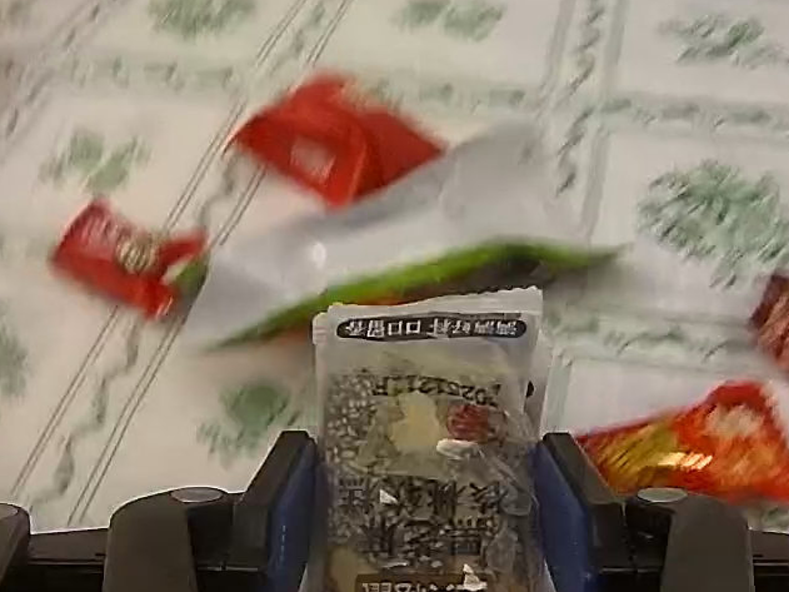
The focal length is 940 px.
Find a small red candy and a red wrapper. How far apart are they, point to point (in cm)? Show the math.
Small red candy: pixel (123, 248), depth ≈ 24.0 cm
Red wrapper: pixel (335, 135), depth ≈ 26.4 cm
Gap in the image plane ≈ 6.3 cm
Depth gap = 26.4 - 24.0 = 2.4 cm
Straight-line distance = sqrt(gap in the image plane^2 + depth gap^2) = sqrt(6.3^2 + 2.4^2) = 6.7 cm
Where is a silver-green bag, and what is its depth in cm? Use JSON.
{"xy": [379, 248], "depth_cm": 22.5}
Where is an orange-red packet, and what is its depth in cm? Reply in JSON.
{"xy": [704, 442], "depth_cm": 18.1}
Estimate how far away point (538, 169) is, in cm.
26.5
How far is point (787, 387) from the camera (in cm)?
20.7
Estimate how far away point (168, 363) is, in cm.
23.0
